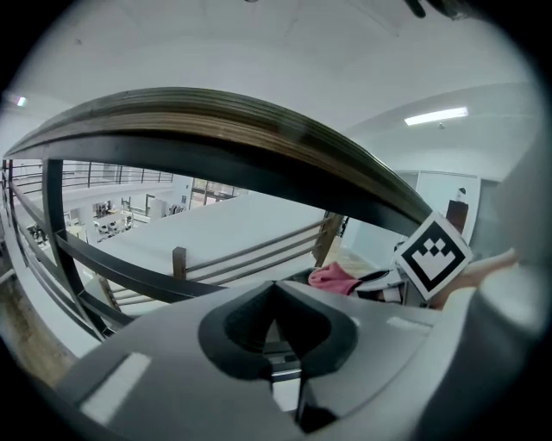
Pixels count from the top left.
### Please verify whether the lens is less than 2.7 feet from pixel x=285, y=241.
nope

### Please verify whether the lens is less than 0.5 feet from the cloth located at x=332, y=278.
nope

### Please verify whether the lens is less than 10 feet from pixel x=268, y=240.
yep

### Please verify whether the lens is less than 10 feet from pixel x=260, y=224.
yep

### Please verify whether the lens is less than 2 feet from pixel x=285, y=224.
nope

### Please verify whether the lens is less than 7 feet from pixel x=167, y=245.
yep

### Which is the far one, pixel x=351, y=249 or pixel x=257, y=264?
pixel x=351, y=249

